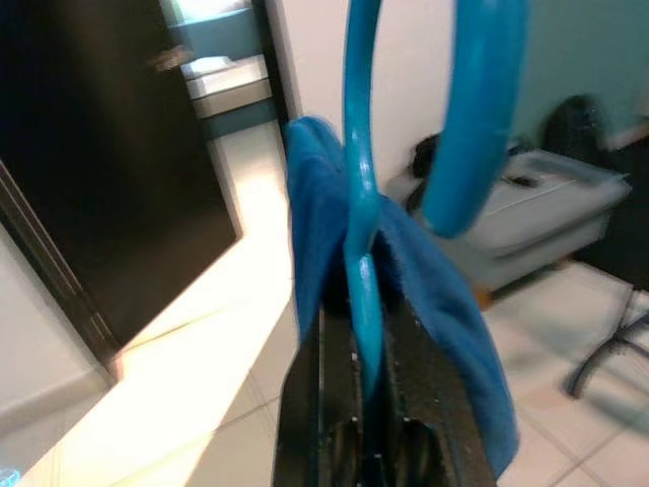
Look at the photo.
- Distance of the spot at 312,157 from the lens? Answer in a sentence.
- The spot at 312,157 lies at roughly 14.9 cm from the camera.
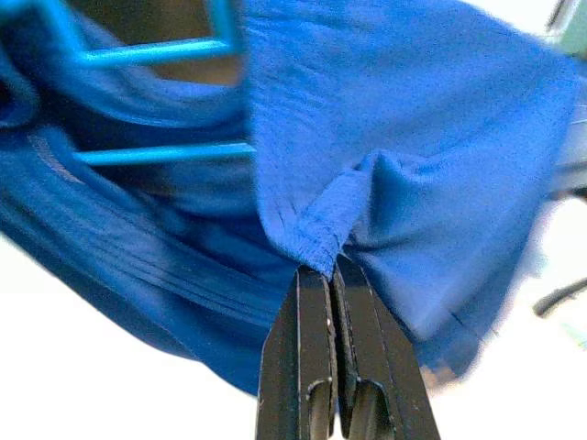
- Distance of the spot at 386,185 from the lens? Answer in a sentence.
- The spot at 386,185 lies at roughly 11.0 cm from the camera.
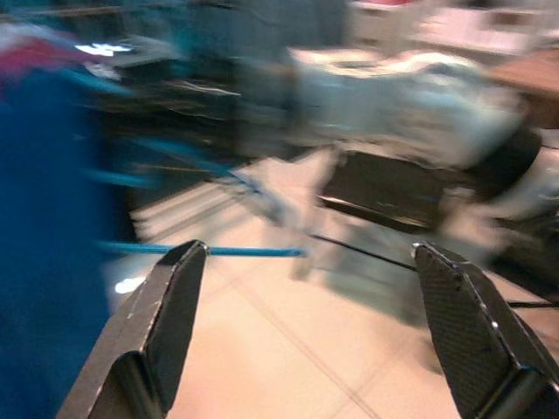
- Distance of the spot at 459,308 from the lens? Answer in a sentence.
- The spot at 459,308 lies at roughly 8.3 cm from the camera.
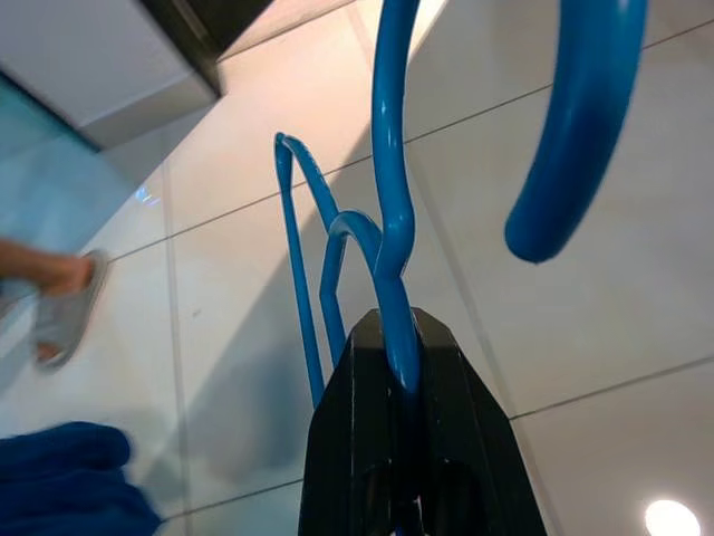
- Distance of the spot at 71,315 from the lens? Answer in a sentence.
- The spot at 71,315 lies at roughly 94.2 cm from the camera.
